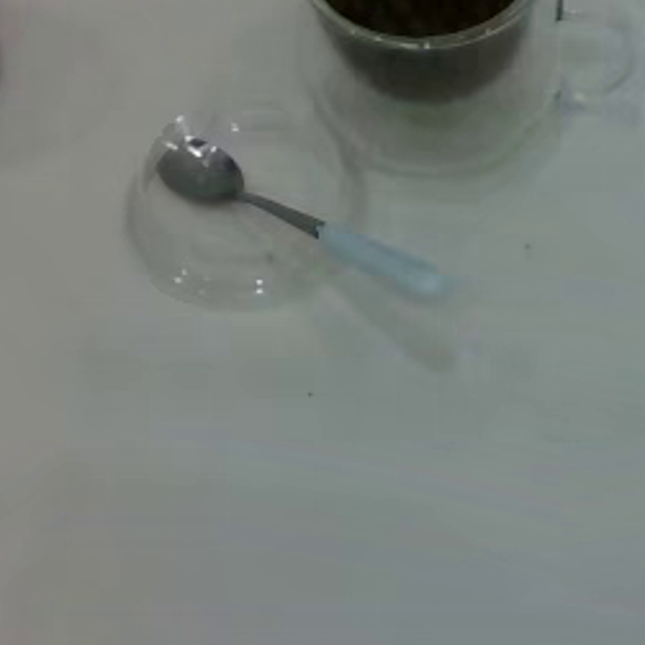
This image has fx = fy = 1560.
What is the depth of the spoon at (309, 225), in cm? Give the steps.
Real size ≈ 12.2 cm
Edges: (164, 153), (442, 292)
Apparent size = √((442 − 164)² + (292 − 153)²) = 311 px
Distance = focal length × real size / apparent size = 1560 × 12.2 / 311 = 61.2 cm
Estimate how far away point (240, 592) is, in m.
0.504
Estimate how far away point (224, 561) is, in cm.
50.9
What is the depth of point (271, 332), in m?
0.557
